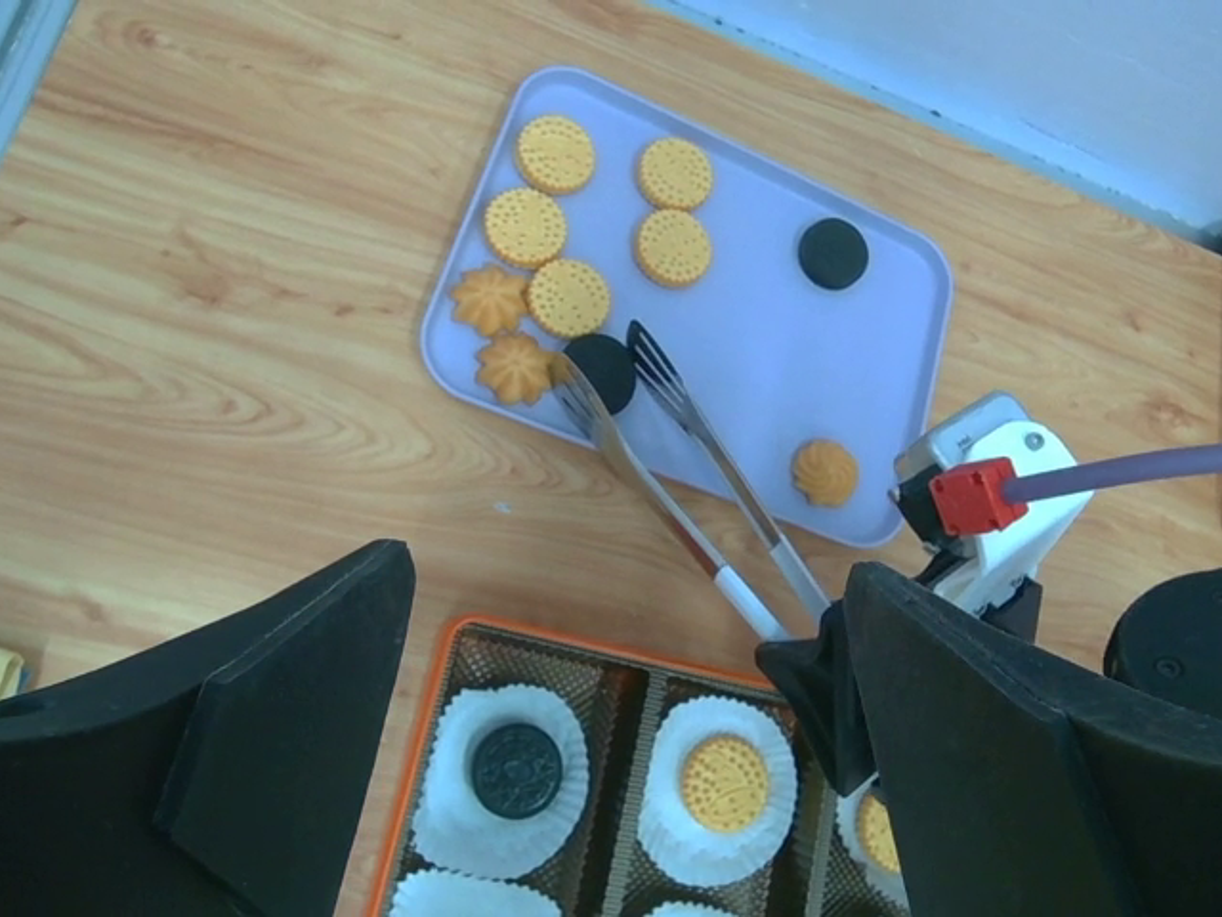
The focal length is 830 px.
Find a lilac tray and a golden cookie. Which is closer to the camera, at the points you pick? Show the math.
Lilac tray: at (802, 362), depth ≈ 51.7 cm
Golden cookie: at (527, 230), depth ≈ 46.9 cm
Compare the depths: 46.9 < 51.7
Answer: golden cookie
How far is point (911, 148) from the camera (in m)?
0.578
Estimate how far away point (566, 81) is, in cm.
50.3
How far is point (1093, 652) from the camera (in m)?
0.541
